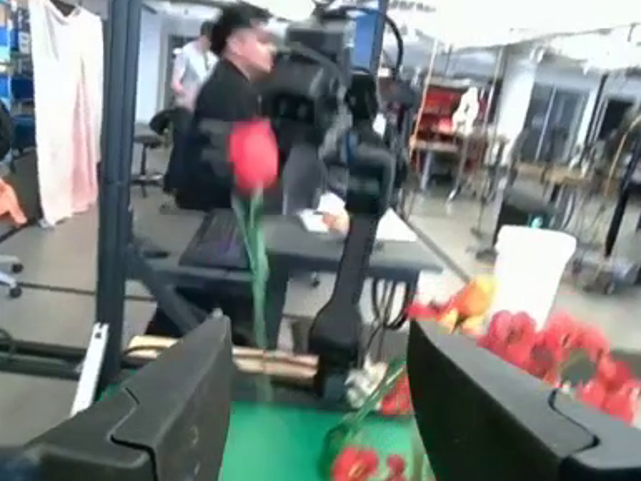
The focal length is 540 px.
depth of point (302, 475)
Use m. Leave out the unit.
0.74
Quick one: depth of point (605, 252)? Use m. Leave out the unit.
5.81
Estimate, in the real 3D scene, the distance from point (7, 242) to point (605, 252). Use m. Leave out the unit.
5.58
Quick one: point (270, 388) nearer the lens than point (12, 0)? Reply YES or NO.
YES.
At what distance from the camera does point (74, 107) appear? Use m. Leave out the unit.
4.34
